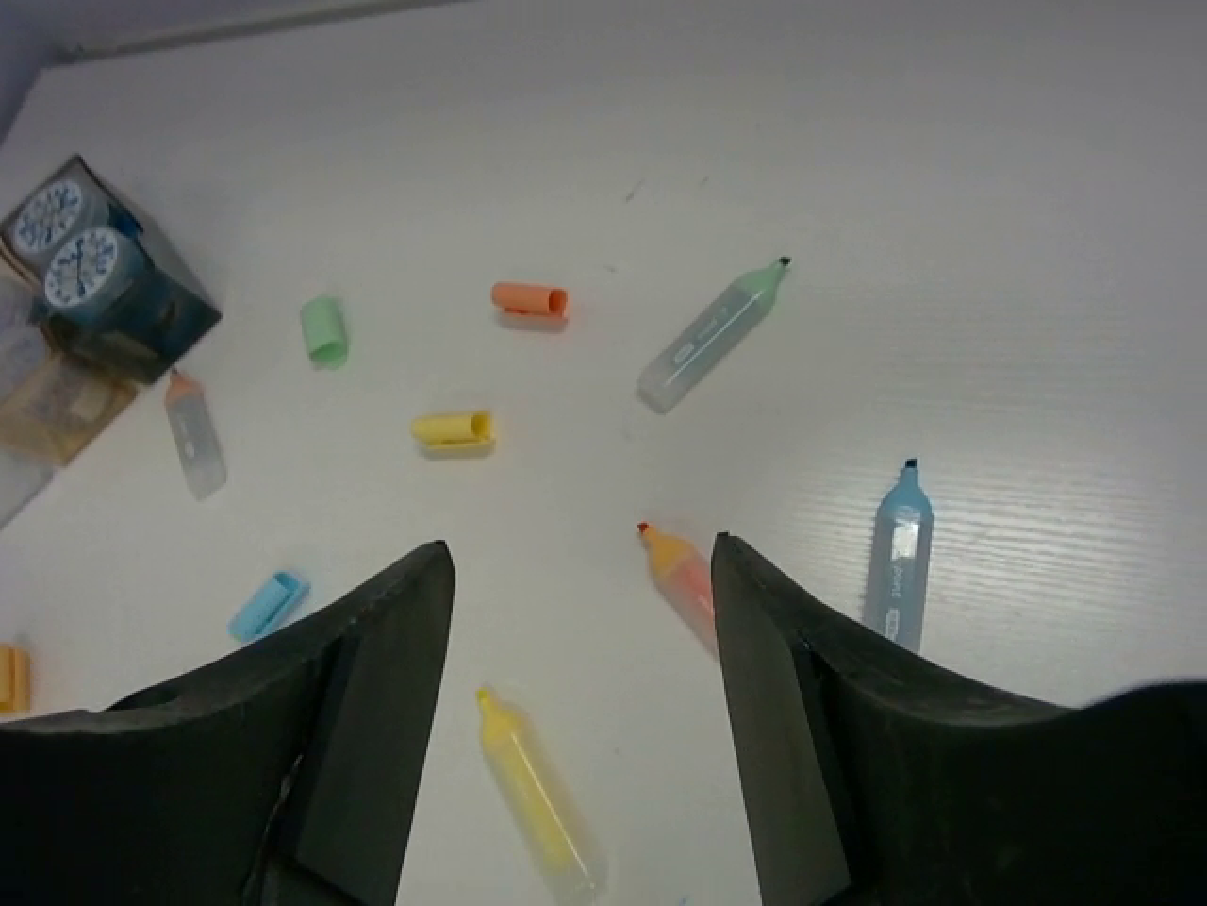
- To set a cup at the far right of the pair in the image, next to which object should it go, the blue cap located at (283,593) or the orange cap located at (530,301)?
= the orange cap
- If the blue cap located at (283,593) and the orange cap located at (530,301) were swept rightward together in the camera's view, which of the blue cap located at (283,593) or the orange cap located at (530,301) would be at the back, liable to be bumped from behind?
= the blue cap
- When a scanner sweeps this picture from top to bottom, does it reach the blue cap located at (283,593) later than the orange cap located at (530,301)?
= yes
